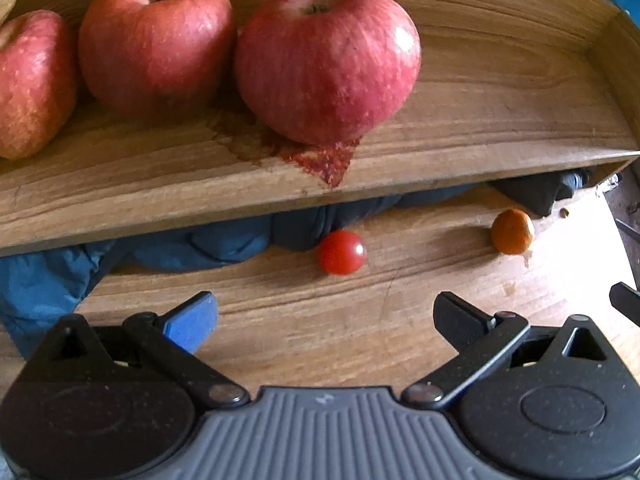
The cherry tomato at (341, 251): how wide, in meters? The cherry tomato at (341, 251) measures 0.025 meters across.
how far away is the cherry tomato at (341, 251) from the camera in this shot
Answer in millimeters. Along the camera's viewing axis, the cherry tomato at (341, 251) is 172 millimeters out.
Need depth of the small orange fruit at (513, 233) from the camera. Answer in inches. From the viewpoint of this photo, the small orange fruit at (513, 233) is 7.5 inches away.
